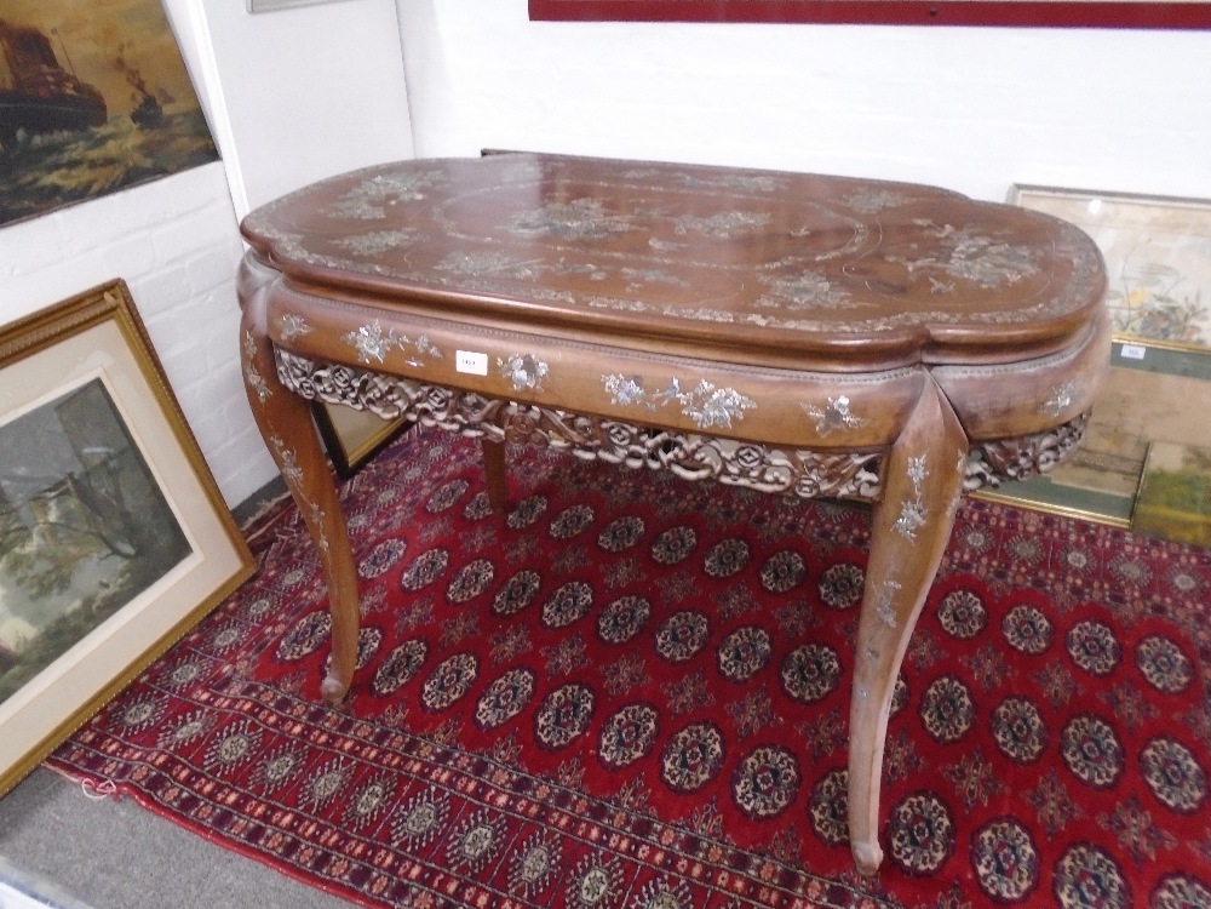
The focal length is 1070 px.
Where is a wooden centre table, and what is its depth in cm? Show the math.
Pixel: (681, 348)
Edge pixels: (239, 287), (1092, 396)
Size in the image = sqrt((1092 - 239)^2 + (396 - 287)^2) = 860 px
True size: about 120.3 cm
Depth = focal length * true size / size in the image = 1070 * 120.3 / 860 = 149.7 cm
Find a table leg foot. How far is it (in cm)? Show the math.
Pixel: (896, 593)
Edge pixels: (860, 869), (936, 386)
Size in the image = sqrt((936 - 860)^2 + (869 - 386)^2) = 489 px
True size: about 64.7 cm
Depth = focal length * true size / size in the image = 1070 * 64.7 / 489 = 141.6 cm
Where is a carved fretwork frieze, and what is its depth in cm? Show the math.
Pixel: (656, 440)
Edge pixels: (281, 379), (1056, 464)
Size in the image = sqrt((1056 - 281)^2 + (464 - 379)^2) = 780 px
True size: about 106.7 cm
Depth = focal length * true size / size in the image = 1070 * 106.7 / 780 = 146.4 cm
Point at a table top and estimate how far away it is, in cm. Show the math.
Pixel: (696, 256)
Edge pixels: (242, 226), (1102, 286)
Size in the image = sqrt((1102 - 242)^2 + (286 - 226)^2) = 862 px
True size: about 127.9 cm
Depth = focal length * true size / size in the image = 1070 * 127.9 / 862 = 158.8 cm
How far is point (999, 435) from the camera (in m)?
1.357
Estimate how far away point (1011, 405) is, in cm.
134.4
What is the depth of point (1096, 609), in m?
2.173
